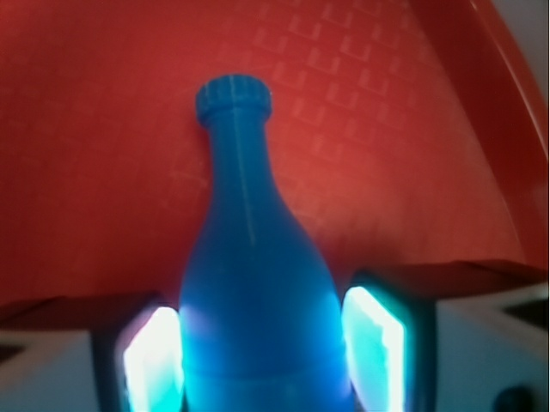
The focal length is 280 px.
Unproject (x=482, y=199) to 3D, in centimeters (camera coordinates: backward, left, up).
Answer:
(-8.5, -7.0, 0.3)

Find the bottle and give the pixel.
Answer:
(253, 284)

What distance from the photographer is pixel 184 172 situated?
0.246 feet

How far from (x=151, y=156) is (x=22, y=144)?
35mm

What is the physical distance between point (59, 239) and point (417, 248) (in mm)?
98

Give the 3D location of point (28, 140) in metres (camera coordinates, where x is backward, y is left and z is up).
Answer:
(-0.071, 0.062, 0.019)

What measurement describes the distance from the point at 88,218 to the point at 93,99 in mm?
32

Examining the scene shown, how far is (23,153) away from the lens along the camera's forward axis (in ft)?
0.23

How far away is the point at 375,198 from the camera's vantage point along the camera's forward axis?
8.0 centimetres

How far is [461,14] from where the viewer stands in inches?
3.13

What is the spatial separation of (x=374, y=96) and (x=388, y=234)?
0.133 feet

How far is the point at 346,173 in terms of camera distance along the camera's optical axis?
0.08 meters

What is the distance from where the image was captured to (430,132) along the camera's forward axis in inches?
3.29

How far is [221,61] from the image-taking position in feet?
0.25

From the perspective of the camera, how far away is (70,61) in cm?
7.3
